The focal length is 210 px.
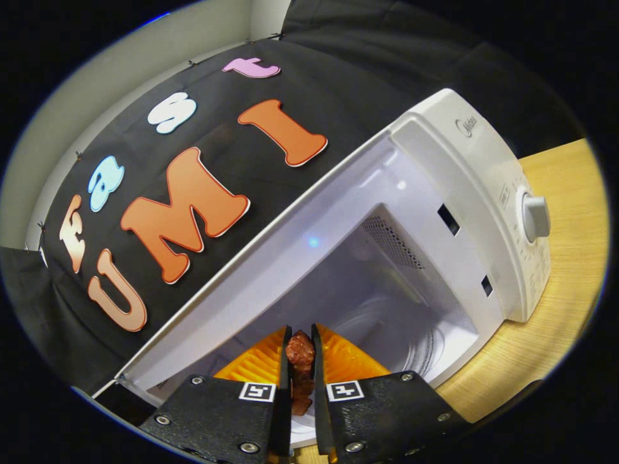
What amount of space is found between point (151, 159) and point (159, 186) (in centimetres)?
12.5

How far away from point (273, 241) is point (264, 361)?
7.1cm

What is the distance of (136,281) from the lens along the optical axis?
43.0 centimetres

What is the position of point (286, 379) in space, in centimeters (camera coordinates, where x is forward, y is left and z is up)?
(6.8, 0.9, -7.4)

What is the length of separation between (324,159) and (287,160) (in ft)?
0.324

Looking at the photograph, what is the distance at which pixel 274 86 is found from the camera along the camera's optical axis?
530 mm

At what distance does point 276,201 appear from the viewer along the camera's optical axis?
0.508 metres

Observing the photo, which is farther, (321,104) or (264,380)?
(321,104)

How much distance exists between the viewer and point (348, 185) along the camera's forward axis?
100 millimetres

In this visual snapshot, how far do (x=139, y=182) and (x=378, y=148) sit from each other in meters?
0.666

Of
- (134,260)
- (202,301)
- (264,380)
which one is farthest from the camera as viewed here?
(134,260)

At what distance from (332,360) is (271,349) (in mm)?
35

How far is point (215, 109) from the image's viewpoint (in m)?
0.497

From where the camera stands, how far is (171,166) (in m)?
0.467

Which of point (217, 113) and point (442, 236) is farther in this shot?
point (217, 113)

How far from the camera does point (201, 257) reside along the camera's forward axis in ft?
1.549

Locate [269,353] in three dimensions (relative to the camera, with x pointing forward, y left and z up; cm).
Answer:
(9.2, 2.1, -7.5)

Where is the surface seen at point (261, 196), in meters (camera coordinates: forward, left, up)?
(0.503, 0.120, 0.101)

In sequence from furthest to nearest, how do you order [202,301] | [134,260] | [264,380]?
[134,260] → [202,301] → [264,380]

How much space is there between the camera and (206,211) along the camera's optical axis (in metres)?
0.477

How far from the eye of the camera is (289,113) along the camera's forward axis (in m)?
0.528

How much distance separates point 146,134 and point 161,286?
1.915ft

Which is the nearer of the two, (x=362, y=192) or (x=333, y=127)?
(x=362, y=192)
